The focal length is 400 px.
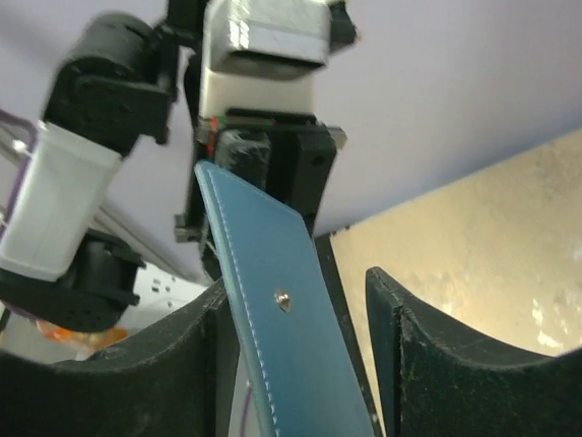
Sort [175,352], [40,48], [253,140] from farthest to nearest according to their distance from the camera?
[40,48], [253,140], [175,352]

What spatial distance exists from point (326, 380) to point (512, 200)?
646 millimetres

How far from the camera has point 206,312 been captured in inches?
3.86

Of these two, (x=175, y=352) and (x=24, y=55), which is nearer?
(x=175, y=352)

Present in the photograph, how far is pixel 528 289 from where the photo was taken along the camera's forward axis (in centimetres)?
55.8

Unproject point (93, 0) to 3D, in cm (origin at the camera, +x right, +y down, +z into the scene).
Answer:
(-24.2, -26.8, 50.4)

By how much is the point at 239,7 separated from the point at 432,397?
14.1cm

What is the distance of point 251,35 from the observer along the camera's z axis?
0.484ft

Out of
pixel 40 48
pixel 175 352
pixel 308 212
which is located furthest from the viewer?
pixel 40 48

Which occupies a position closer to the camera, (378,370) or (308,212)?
(378,370)

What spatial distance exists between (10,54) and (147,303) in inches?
15.17

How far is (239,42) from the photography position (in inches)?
5.84

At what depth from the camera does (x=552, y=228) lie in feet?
1.964

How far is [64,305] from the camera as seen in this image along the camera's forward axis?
38.6 centimetres

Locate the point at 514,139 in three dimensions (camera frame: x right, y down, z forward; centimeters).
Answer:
(41.5, -14.6, 72.3)

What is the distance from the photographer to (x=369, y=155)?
2.339ft

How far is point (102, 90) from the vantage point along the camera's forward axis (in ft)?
0.788

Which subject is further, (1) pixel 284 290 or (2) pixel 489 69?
(2) pixel 489 69

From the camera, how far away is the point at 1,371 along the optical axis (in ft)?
0.117

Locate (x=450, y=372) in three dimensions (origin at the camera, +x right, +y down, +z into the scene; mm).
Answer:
(24, 23, 57)

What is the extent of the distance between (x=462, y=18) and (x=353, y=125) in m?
0.218

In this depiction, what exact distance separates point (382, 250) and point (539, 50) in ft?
1.338

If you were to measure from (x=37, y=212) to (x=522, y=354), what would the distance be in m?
0.352
